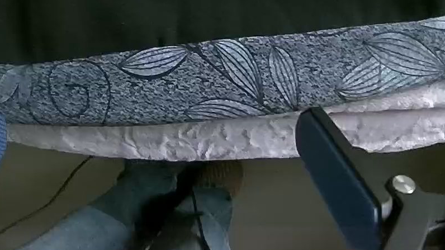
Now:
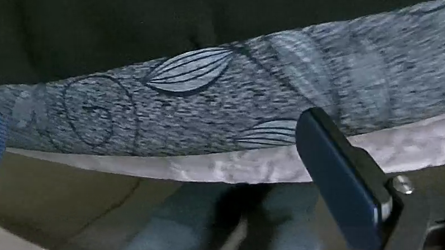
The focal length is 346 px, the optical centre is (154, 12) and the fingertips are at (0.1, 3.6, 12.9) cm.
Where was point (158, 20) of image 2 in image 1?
[135, 23]
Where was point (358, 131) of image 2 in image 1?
[275, 110]
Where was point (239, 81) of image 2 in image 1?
[191, 71]
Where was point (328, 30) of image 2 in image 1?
[256, 41]
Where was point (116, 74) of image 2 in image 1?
[97, 59]
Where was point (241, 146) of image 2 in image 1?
[190, 117]
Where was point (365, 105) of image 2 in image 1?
[280, 92]
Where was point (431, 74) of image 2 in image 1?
[328, 76]
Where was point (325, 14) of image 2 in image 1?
[256, 30]
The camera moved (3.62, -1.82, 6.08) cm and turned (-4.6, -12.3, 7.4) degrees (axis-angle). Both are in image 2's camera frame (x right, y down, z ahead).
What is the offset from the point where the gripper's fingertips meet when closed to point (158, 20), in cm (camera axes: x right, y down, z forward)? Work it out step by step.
Same point in image 1: (135, 23)
Lens distortion: small
Without the rotation = (135, 23) rotated by (4.6, 12.3, -7.4) degrees = (209, -7)
Disparity in x = 209 − 158 = 51 px
Pixels from centre = 209 − 154 = 55 px
Depth = (focal length × move right − pixels from centre × move ahead) ÷ disparity = (346 × 3.62 − 55 × 6.08) ÷ 51 = (1252.52 − 334.4) ÷ 51 = 918.12 ÷ 51 = 18.0 cm
Right of the camera = (x − centre x) × depth ÷ focal length = (158 − 154) × 18.0 ÷ 346 = 0.2 cm
Down from the camera = (y − centre y) × depth ÷ focal length = (20 − 12) × 18.0 ÷ 346 = 0.4 cm
From the fingertips = (right, down, depth) − fingertips = (0.2, 0.4, 18.0) − (0.1, 3.6, 12.9) = (0.1, -3.2, 5.1) cm
If I closed now, would that point be between the fingertips? no
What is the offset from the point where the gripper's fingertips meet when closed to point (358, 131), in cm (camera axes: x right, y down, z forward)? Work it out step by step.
Same point in image 1: (275, 110)
Lens distortion: too large to triangulate
Estimated depth ≈ 12.9 cm
Right of the camera ≈ 9.2 cm
Down from the camera ≈ 5.3 cm
From the fingertips = (right, down, depth) − fingertips = (9.2, 5.3, 12.9) − (0.1, 3.6, 12.9) = (9.1, 1.7, 0.0) cm
If I closed now, would that point be between the fingertips? no
